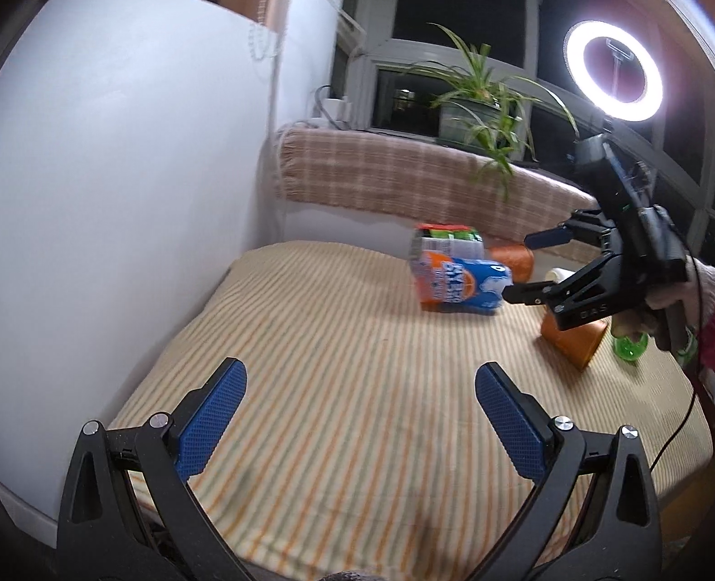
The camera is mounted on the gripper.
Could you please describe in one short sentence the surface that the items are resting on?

The items are resting on a light surface with a striped pattern.

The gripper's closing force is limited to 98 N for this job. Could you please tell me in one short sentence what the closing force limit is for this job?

The closing force limit is 98 N.

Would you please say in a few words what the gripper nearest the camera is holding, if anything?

Nothing; its jaws are empty.

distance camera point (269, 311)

29.9 centimeters

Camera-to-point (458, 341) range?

30.0 centimeters

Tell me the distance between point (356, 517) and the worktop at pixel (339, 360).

14.7 centimeters

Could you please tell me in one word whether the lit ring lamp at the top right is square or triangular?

Round

